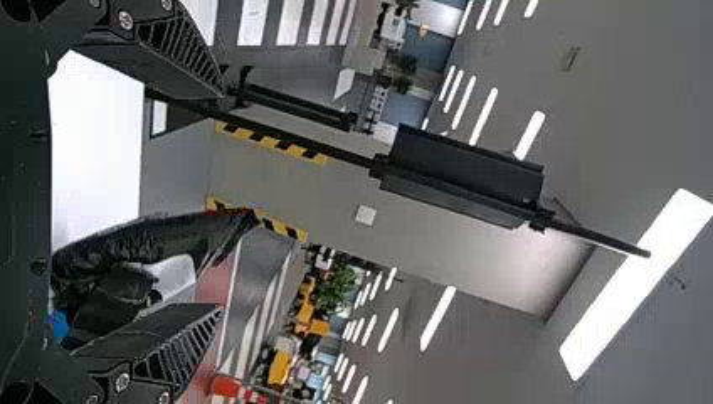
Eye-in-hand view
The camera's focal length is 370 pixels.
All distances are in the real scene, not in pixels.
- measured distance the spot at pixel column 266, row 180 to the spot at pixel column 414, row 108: 9.39 metres
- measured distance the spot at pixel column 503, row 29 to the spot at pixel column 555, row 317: 5.91 metres
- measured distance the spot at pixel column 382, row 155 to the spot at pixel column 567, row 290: 1.75 metres
